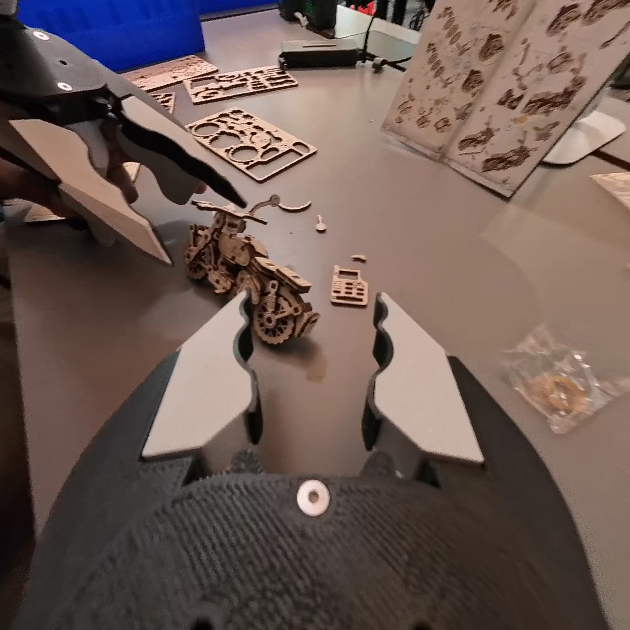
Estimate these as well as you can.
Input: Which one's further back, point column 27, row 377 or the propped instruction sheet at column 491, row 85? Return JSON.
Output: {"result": "propped instruction sheet at column 491, row 85"}
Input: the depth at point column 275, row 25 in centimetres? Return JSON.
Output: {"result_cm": 59.2}
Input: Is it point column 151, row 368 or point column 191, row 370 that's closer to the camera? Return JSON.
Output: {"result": "point column 191, row 370"}
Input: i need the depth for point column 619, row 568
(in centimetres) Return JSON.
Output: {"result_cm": 12.5}
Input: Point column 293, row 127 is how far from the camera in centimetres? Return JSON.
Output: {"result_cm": 35.1}
